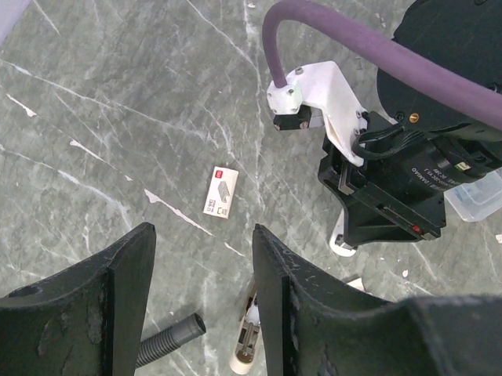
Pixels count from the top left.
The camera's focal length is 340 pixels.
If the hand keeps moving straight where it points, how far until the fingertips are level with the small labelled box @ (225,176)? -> 16.9cm
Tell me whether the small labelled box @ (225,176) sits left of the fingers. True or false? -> false
